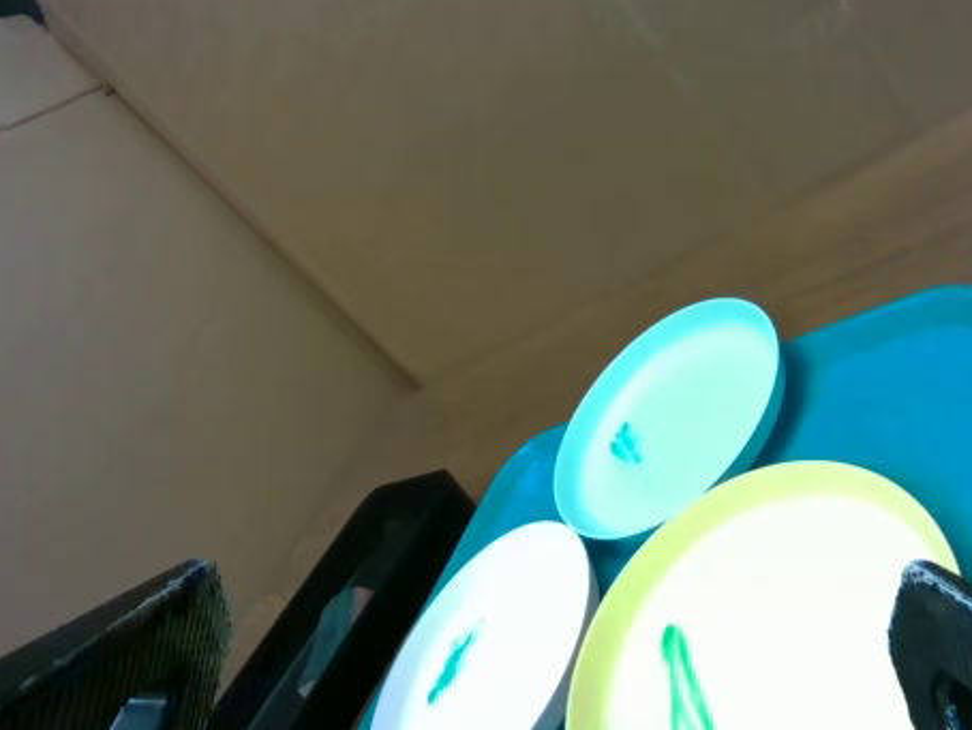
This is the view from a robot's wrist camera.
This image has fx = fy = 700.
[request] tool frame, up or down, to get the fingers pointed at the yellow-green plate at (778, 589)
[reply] Down.
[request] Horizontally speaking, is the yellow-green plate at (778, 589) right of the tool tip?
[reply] Yep.
